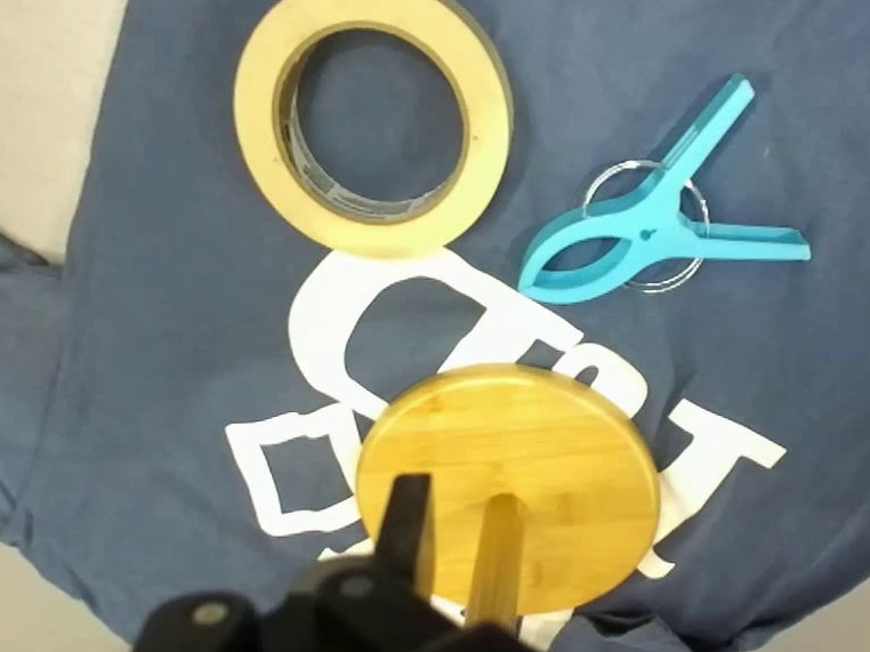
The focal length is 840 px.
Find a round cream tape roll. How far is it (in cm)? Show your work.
Location: (367, 227)
Opposite edges: (235, 119), (510, 119)
Apparent size = 510 - 235 = 275 px
Actual size ≈ 11.2 cm
Depth = focal length · actual size / apparent size = 840 · 11.2 / 275 = 34.2 cm
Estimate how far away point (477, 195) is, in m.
0.352
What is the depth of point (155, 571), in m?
0.517
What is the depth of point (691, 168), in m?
0.340
